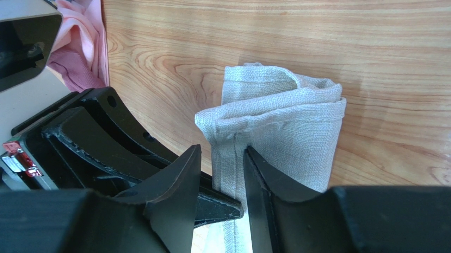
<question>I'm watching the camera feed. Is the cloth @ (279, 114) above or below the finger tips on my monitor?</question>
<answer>Above</answer>
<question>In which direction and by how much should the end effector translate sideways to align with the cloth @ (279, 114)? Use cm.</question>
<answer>Right: 3.3 centimetres</answer>
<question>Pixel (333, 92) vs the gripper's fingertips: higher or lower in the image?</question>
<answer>Higher</answer>
